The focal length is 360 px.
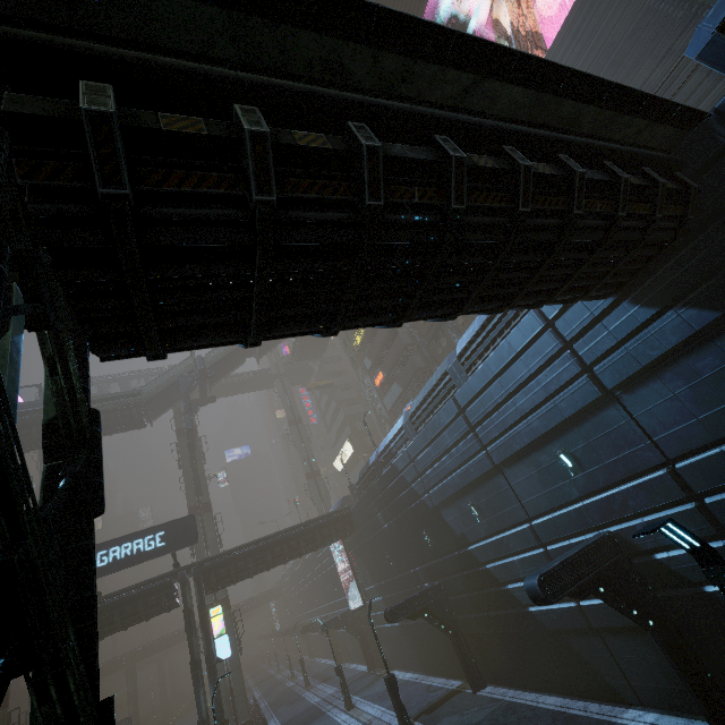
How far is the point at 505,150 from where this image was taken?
5.58m

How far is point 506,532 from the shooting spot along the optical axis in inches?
607

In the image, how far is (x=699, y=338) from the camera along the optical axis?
8875mm

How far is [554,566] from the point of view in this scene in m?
10.1

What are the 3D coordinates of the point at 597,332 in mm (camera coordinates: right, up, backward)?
(6991, 893, -10781)

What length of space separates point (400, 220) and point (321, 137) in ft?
4.48

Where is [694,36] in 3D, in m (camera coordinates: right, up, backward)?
(8.02, 7.85, -8.74)

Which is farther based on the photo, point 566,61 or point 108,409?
point 108,409

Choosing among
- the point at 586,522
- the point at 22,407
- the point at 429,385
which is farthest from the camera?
the point at 22,407

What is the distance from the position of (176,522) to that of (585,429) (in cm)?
2586

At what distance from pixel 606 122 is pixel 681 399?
700 centimetres

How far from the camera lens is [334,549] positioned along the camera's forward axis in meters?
37.5

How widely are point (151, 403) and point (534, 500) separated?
3729 centimetres

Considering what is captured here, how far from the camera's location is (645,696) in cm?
1145

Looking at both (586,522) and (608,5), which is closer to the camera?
(586,522)

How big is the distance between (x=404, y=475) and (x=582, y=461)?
11.7 meters

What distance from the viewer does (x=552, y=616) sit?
13.9 meters

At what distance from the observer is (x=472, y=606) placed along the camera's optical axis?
719 inches

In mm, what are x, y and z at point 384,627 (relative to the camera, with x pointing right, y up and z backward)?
(1757, -21036, -28828)

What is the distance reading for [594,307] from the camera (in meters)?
10.8

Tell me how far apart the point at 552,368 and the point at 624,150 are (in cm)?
677

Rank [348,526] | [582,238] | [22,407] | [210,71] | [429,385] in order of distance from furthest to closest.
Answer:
[22,407]
[348,526]
[429,385]
[582,238]
[210,71]

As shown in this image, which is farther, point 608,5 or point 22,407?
point 22,407
